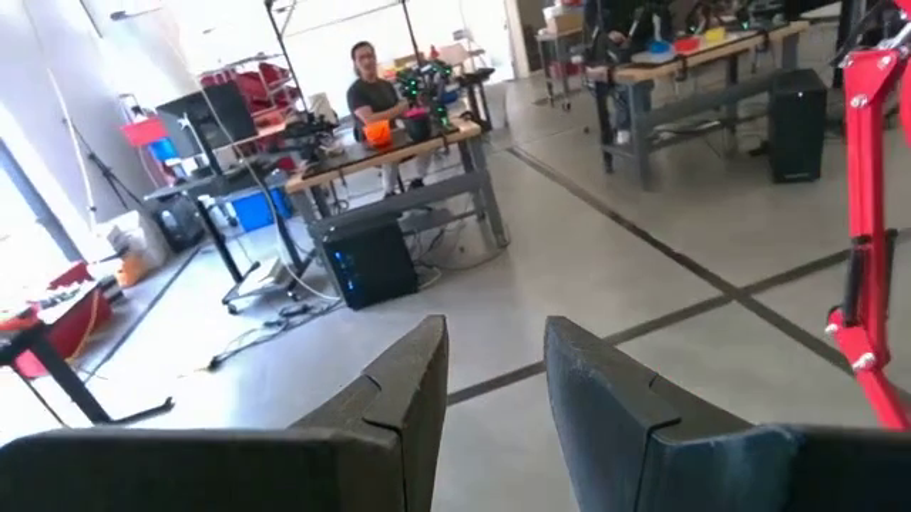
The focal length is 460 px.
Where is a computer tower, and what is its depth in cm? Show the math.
Pixel: (799, 87)
Edge pixels: (797, 70), (797, 181)
Apparent size = 181 − 70 = 111 px
True size ≈ 75.5 cm
Distance = focal length × true size ÷ apparent size = 460 × 75.5 ÷ 111 = 312.9 cm
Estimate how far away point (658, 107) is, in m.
3.346
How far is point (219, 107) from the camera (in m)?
2.873
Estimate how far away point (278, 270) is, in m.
3.596
